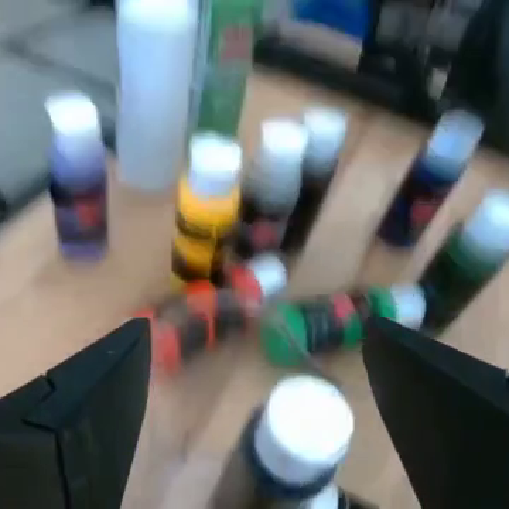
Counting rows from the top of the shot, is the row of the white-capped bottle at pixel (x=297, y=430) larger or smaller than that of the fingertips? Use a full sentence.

The row number is larger for the white-capped bottle at pixel (x=297, y=430).

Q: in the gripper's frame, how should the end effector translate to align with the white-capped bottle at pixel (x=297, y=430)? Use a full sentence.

You point straight at the white-capped bottle at pixel (x=297, y=430) after moving 1.6 centimetres right and 4.3 centimetres down.

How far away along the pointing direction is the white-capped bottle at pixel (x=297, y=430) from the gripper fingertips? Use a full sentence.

For the fingertips to be even with the white-capped bottle at pixel (x=297, y=430), the arm must advance 1.7 centimetres.

